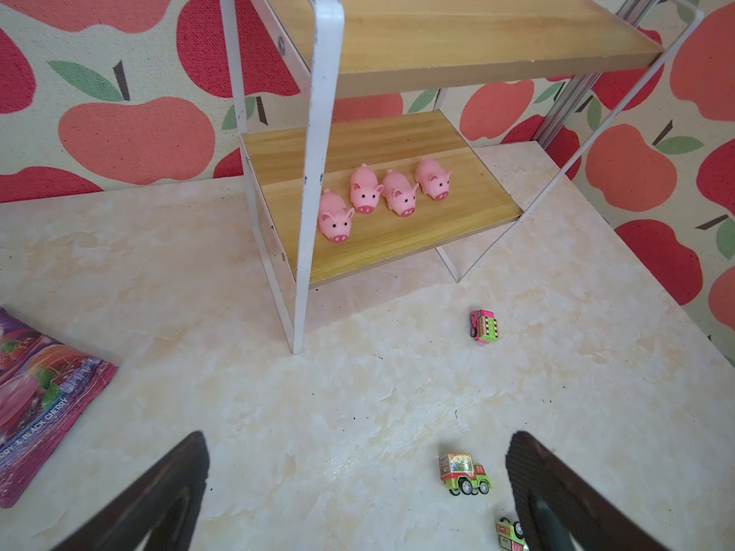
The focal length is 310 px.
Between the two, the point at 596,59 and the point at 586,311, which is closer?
the point at 596,59

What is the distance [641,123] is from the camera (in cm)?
63.7

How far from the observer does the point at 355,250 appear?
305 millimetres

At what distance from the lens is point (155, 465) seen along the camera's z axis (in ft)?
0.251

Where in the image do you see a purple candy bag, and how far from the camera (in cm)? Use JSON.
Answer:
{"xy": [6, 405], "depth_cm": 29.0}

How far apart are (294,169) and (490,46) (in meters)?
0.222

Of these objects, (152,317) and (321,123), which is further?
(152,317)

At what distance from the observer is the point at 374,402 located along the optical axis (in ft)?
1.299

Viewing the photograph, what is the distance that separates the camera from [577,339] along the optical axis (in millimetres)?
508

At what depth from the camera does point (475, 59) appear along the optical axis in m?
0.166

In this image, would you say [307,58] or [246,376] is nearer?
[307,58]

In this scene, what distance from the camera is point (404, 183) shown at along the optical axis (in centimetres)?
32.5

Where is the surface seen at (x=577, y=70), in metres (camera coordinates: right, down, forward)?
(0.140, -0.128, 0.208)

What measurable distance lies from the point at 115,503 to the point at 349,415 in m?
0.338

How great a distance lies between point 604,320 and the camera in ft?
1.773

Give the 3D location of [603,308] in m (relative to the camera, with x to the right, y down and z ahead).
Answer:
(0.412, 0.054, 0.553)

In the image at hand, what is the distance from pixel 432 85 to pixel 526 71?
2.77 inches

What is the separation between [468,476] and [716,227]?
635 mm
